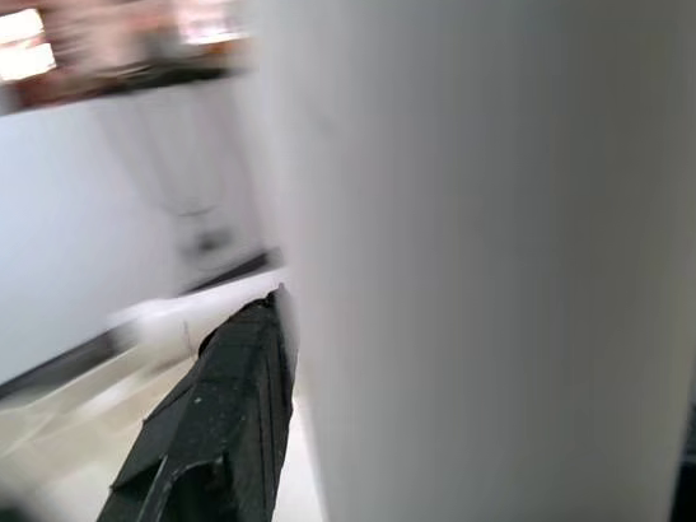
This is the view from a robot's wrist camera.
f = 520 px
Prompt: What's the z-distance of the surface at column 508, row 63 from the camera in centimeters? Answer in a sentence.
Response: As far as I can tell, the surface at column 508, row 63 is 4.2 centimetres from the camera.

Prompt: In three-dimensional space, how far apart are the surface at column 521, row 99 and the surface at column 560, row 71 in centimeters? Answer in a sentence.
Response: The surface at column 521, row 99 and the surface at column 560, row 71 are 0.4 centimetres apart.

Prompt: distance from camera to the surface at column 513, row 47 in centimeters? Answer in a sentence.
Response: From the lens, the surface at column 513, row 47 is about 4.2 centimetres away.

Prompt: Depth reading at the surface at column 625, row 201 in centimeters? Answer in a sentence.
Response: Relative to the camera, the surface at column 625, row 201 sits at a depth of 4.7 centimetres.

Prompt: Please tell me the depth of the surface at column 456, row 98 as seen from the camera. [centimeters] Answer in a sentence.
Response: As far as I can tell, the surface at column 456, row 98 is 4.4 centimetres from the camera.

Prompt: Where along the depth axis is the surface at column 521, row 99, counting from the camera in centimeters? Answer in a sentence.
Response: The distance between the lens and the surface at column 521, row 99 is 4.3 centimetres.

